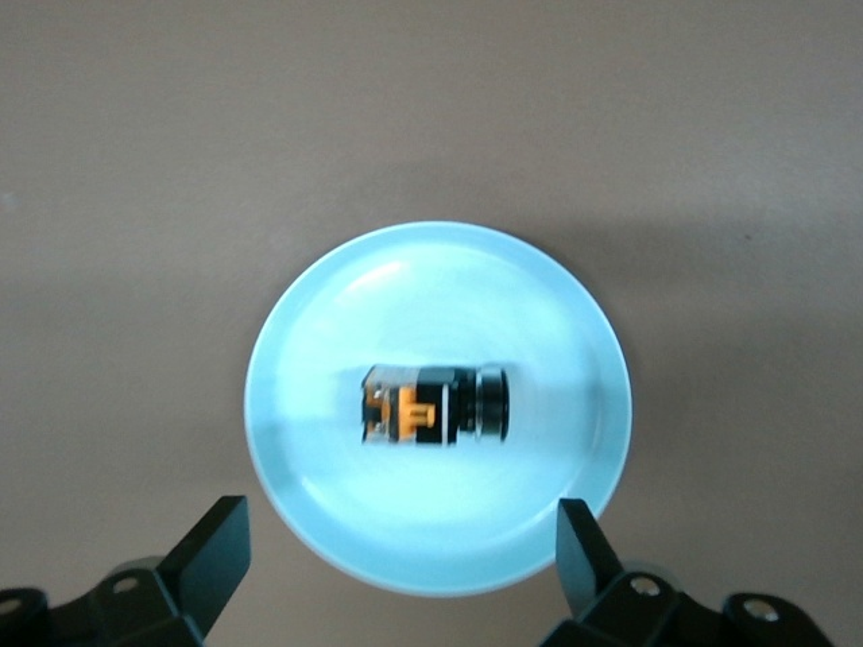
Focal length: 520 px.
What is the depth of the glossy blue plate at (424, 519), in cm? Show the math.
Real span: about 18.4 cm
Edge pixels: (303, 540), (569, 274)
Span in pixels = sqrt((569 - 303)^2 + (540 - 274)^2) = 376 px
Depth = focal length * real span / span in pixels = 520 * 18.4 / 376 = 25.4 cm
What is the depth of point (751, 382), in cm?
25.7
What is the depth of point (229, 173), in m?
0.255
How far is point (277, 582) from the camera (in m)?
0.287
